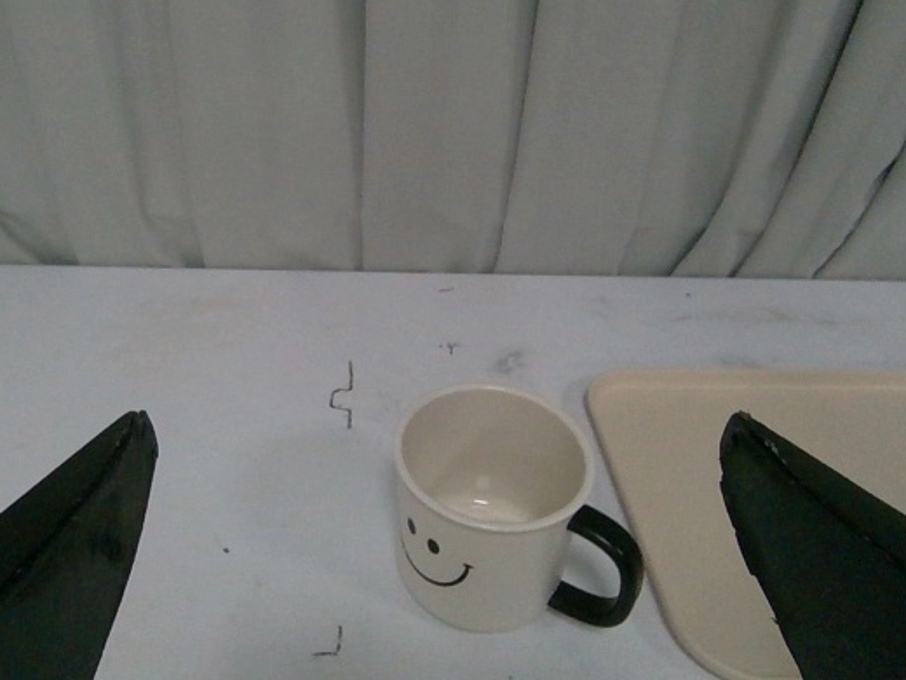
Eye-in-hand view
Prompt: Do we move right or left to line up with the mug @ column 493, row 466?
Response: Right

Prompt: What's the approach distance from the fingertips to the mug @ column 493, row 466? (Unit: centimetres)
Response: 20.9cm

